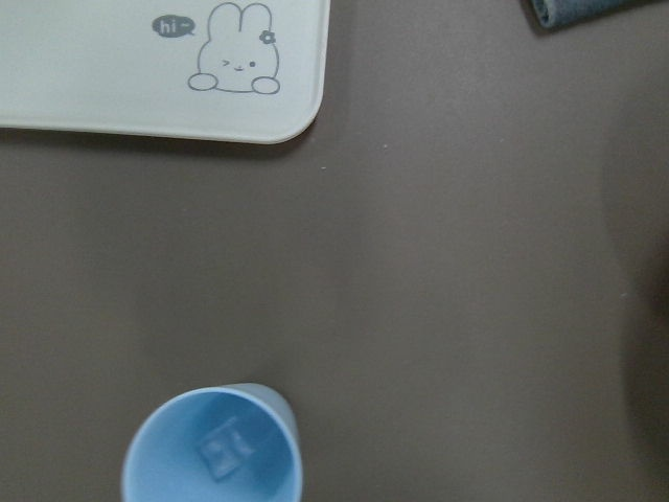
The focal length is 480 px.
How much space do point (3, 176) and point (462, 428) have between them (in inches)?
12.96

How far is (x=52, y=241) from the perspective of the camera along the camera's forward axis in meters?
0.30

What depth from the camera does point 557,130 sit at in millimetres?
312

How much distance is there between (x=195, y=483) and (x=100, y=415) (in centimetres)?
7.6

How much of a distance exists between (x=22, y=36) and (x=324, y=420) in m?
0.32

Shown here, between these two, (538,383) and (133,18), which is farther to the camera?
(133,18)

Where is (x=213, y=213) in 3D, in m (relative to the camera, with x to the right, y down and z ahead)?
(-0.077, -0.023, 0.306)

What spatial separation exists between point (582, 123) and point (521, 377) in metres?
0.17

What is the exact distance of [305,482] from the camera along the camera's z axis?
0.28 m

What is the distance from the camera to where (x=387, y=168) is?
0.31 metres

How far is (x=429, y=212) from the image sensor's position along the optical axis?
0.30 meters

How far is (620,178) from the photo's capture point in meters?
0.31

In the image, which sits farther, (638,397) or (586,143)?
(586,143)

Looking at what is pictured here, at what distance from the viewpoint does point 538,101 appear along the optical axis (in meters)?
0.31

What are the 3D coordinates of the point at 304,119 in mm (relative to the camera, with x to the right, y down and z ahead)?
(-20, -81, 303)

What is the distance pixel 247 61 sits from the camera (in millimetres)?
317

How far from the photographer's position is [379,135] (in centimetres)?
31.2

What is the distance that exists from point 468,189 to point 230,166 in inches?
6.02

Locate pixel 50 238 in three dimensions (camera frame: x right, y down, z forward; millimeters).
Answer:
(-180, -7, 305)

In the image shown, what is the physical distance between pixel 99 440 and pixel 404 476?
0.600ft

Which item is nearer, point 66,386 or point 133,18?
point 66,386
